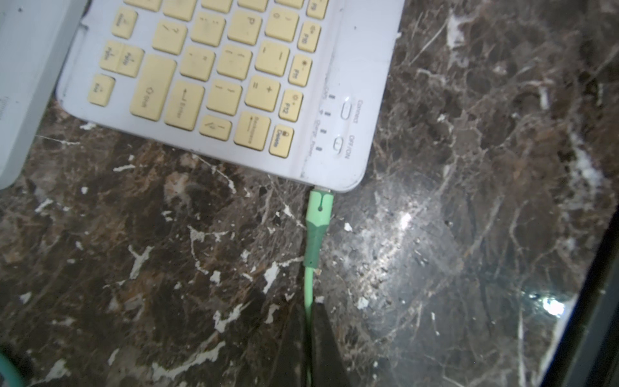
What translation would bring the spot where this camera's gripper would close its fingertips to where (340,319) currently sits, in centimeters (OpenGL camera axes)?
(1.5, -0.4, -0.4)

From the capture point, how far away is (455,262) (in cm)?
10.2

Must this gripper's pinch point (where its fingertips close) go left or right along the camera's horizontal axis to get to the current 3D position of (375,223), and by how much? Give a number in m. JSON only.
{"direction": "right", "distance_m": 0.032}

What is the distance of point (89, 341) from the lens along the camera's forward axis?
0.322ft

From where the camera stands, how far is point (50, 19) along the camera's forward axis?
105mm

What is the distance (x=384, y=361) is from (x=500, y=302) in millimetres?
60

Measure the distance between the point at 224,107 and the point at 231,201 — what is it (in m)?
0.042

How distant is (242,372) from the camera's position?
0.097 meters

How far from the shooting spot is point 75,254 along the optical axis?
0.332 ft

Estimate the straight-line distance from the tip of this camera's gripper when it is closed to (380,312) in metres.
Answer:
0.034

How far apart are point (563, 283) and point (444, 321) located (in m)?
0.059

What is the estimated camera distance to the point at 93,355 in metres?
0.098

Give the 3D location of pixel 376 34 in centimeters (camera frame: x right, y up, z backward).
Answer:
(3.4, 7.3, -10.6)

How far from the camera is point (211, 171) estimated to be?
0.105 meters

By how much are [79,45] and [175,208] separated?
8.8 centimetres

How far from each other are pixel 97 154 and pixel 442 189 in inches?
6.62

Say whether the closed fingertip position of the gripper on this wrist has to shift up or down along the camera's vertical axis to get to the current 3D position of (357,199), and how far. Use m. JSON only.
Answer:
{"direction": "up", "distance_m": 0.047}

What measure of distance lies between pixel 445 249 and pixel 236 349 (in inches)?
4.17

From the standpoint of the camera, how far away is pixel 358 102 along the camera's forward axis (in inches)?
4.07

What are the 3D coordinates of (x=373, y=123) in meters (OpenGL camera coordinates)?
(0.031, 0.031, -0.103)

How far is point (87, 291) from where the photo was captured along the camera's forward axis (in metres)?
0.100

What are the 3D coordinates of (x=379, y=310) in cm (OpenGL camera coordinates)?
(3.4, -5.1, -10.0)
